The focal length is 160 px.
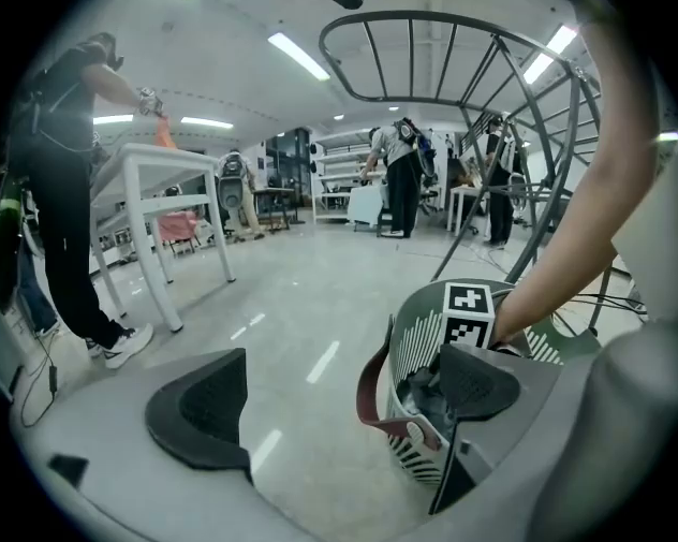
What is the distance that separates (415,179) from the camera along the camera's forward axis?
161.5cm

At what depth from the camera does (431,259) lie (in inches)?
49.92

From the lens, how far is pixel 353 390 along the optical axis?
36.9 cm

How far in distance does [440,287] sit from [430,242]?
1858 millimetres

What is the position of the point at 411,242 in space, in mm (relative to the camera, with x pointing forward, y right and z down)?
(1822, 863, -347)

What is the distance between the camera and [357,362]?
452 mm

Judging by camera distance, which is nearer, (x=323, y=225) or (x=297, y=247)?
(x=297, y=247)

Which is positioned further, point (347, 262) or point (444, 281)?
point (347, 262)

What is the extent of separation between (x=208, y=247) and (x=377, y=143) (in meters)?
2.734

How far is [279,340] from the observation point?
535 millimetres

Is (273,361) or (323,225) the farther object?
(323,225)

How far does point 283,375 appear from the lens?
0.410 meters

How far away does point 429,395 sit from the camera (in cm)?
27.3

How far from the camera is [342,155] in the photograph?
284.8cm

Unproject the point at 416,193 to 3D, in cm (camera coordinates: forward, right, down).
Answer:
(170.8, 92.0, -92.2)

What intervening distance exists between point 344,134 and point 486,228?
3.231m

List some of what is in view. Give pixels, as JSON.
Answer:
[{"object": "reddish handle", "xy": [368, 396]}]

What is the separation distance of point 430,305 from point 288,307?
0.613 m
